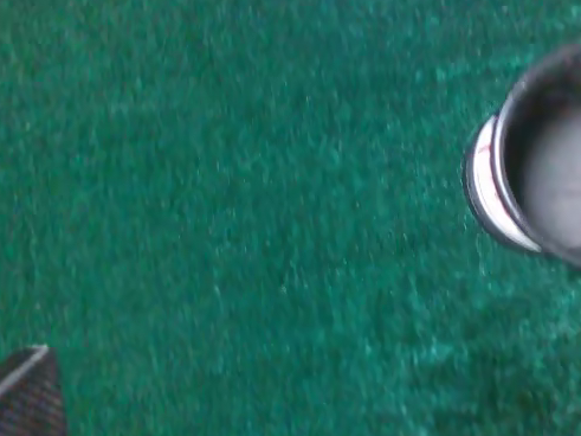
How far does the camera sit from the spot at <284, 164>?
A) 266 mm
B) 379 mm

B

Say the depth of the spot at <232, 254>.
A) 265 mm
B) 379 mm

B

Work out how far the spot at <243, 185> is from the camera's viewpoint.
A) 213 mm
B) 120 mm
C) 679 mm
D) 381 mm

D

Tell me the distance from the viewpoint to the spot at <541, 119>.
A) 56 mm
B) 194 mm
C) 104 mm
D) 360 mm

D

What's the camera's distance to the spot at <452, 238>?
A) 843 mm
B) 560 mm
C) 371 mm
D) 246 mm

C

How far off is the spot at <554, 365> from whoever took this picture?
A) 593 mm
B) 1570 mm
C) 965 mm
D) 365 mm

D

Distance of the spot at <56, 180> from camera < 190 mm?
A) No
B) Yes

A

